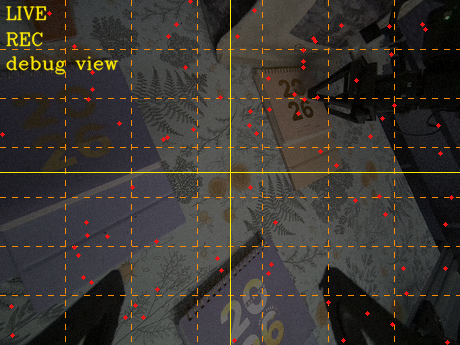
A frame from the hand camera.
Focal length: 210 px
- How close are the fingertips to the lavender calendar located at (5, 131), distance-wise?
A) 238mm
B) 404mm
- A
